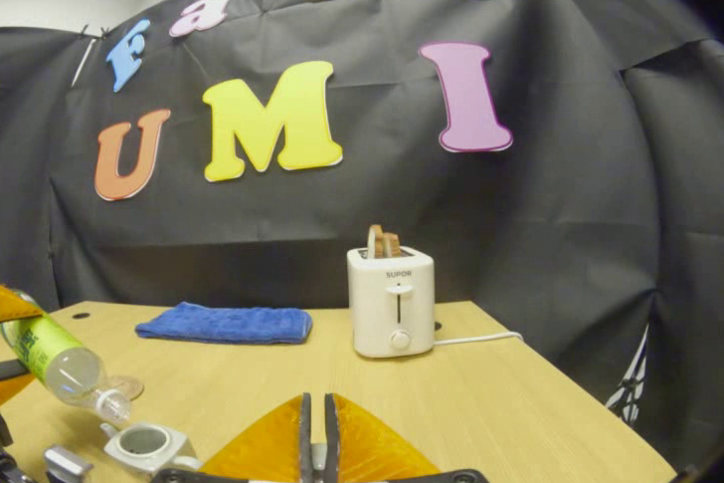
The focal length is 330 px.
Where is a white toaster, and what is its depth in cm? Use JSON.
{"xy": [391, 300], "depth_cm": 46.5}
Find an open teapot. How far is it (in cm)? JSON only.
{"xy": [142, 443], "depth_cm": 21.2}
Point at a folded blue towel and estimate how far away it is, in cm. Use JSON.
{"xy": [225, 325], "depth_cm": 63.4}
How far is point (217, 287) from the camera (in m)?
0.85
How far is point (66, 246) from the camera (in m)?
1.00
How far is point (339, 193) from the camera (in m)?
0.70
